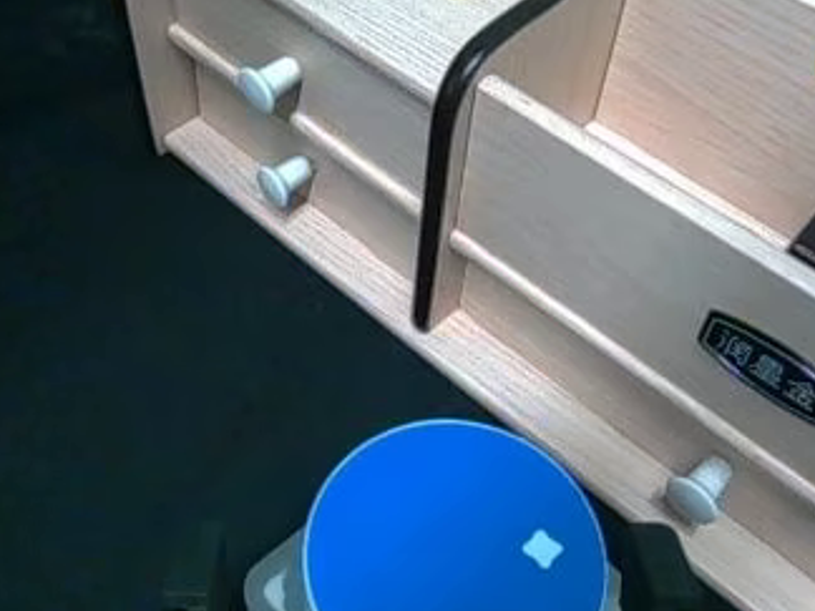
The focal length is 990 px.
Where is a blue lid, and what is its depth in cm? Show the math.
Location: (456, 574)
Opposite edges: (303, 565), (604, 565)
Apparent size = 604 - 303 = 301 px
Real size: about 5.2 cm
Depth = focal length * real size / apparent size = 990 * 5.2 / 301 = 17.1 cm
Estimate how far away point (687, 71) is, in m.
0.234
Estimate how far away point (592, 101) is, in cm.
25.7
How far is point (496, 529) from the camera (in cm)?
17.6
